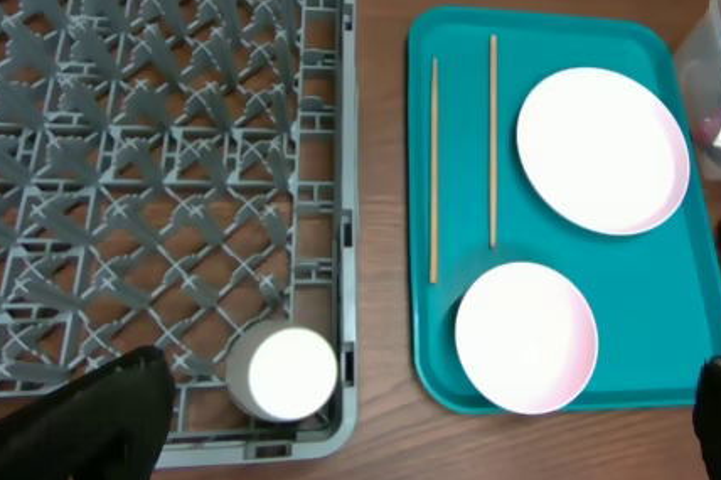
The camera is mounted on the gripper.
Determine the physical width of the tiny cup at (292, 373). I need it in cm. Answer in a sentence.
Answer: I'd say 7.6 cm.
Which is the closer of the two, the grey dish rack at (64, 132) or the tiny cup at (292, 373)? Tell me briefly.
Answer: the tiny cup
